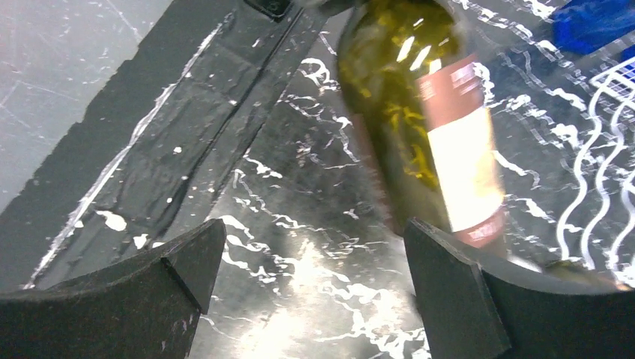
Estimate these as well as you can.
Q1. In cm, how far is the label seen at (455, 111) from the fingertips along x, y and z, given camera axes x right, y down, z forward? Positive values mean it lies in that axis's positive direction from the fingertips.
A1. [6.9, -5.4, 0.8]

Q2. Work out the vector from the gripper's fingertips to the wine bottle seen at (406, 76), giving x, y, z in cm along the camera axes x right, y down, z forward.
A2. [4.5, -7.0, 0.6]

